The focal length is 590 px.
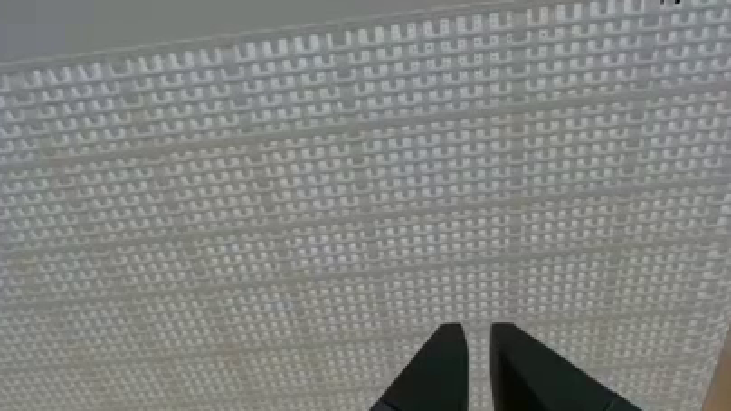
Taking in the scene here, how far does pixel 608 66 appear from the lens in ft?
0.45

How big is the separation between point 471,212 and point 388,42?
0.05 m

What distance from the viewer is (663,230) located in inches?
6.33

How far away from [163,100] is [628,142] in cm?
11.7

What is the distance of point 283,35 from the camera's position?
0.14 metres

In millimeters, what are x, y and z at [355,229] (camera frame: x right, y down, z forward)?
(-2, 7, 163)

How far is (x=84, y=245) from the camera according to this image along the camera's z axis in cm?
17.0

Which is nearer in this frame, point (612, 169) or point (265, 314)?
point (612, 169)

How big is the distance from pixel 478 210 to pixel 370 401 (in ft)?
0.27

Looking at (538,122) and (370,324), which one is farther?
(370,324)

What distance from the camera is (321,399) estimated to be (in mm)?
198

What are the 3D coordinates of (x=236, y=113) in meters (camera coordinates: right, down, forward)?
(-0.031, -0.022, 0.149)

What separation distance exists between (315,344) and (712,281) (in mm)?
124

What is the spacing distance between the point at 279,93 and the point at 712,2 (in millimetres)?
103

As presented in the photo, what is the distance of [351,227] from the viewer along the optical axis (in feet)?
0.54

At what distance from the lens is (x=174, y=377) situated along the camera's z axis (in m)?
0.19

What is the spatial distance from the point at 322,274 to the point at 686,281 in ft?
0.36

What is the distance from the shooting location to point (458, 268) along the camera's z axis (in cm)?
16.9

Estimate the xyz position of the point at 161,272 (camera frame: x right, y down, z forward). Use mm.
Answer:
(-58, 19, 173)

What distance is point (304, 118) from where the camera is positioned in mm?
148

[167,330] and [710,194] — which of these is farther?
[167,330]
